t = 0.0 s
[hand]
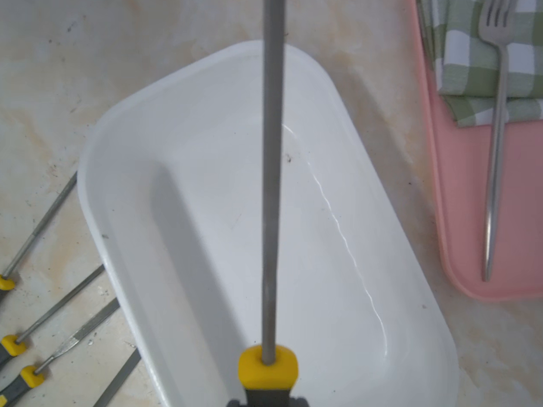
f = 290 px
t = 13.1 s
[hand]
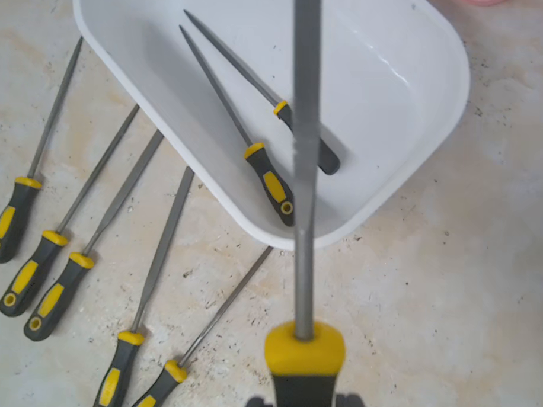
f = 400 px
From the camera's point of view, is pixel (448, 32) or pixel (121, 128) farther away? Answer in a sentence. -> From the camera's viewpoint, the farther of pixel (121, 128) and pixel (448, 32) is pixel (121, 128).
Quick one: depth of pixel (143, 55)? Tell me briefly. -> Pixel (143, 55) has a depth from the camera of 30.5 centimetres.
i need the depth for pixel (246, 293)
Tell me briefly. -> The depth at pixel (246, 293) is 28.6 centimetres.
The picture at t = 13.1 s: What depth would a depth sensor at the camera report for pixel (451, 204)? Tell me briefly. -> From the lens, pixel (451, 204) is about 26.2 centimetres away.
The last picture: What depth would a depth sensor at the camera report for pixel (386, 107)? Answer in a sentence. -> The estimated depth of pixel (386, 107) from the camera is 27.2 centimetres.
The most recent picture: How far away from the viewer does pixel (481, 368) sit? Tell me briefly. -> The camera sees pixel (481, 368) at a depth of 25.1 centimetres.
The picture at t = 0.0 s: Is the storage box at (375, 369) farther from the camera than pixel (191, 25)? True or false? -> false
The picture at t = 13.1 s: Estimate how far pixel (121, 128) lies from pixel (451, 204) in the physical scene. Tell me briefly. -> The distance from pixel (451, 204) to pixel (121, 128) is 25.0 centimetres.
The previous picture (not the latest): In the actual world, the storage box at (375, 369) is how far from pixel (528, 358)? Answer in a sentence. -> Measured in 3D, the distance from the storage box at (375, 369) to pixel (528, 358) is 12.1 centimetres.
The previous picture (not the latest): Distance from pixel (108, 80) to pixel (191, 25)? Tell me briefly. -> distance from pixel (191, 25) to pixel (108, 80) is roughly 8.3 centimetres
